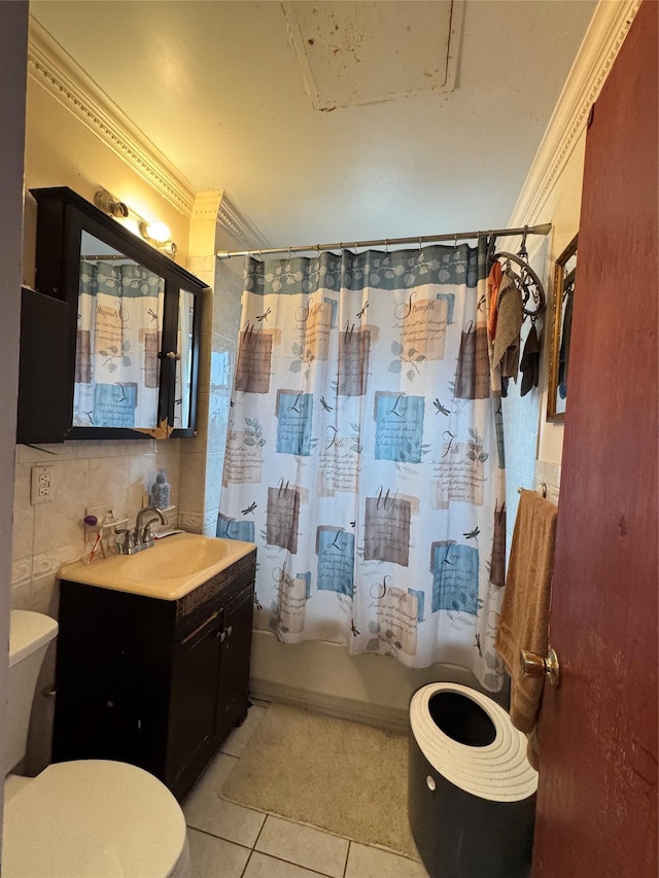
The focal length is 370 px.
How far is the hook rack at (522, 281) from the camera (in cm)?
142.4
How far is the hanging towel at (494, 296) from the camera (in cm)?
146.8
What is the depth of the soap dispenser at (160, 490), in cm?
174.3
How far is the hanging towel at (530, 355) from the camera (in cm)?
144.6
